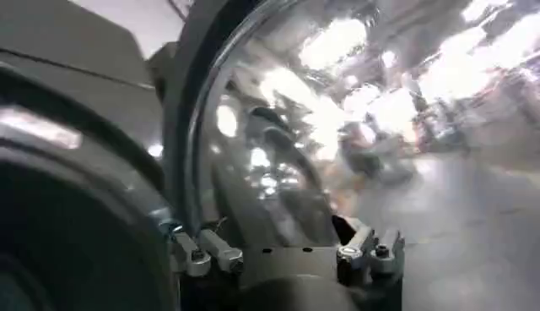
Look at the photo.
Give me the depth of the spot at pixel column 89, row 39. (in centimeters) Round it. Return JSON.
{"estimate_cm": 44}

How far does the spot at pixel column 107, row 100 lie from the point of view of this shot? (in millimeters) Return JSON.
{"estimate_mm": 413}

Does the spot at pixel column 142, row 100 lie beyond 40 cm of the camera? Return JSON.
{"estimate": true}

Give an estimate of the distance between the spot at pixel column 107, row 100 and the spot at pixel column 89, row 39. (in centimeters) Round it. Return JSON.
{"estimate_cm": 11}

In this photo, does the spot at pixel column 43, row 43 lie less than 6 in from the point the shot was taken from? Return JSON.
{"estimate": false}

